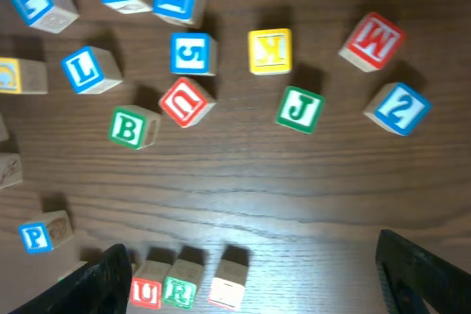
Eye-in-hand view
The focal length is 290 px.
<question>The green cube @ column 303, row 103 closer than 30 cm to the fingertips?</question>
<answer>yes</answer>
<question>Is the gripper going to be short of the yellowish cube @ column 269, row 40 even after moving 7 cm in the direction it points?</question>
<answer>yes</answer>
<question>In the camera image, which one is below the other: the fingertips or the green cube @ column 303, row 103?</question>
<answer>the fingertips</answer>
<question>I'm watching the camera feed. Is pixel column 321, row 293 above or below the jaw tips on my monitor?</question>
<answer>below</answer>
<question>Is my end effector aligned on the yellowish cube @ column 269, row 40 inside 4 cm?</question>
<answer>no</answer>
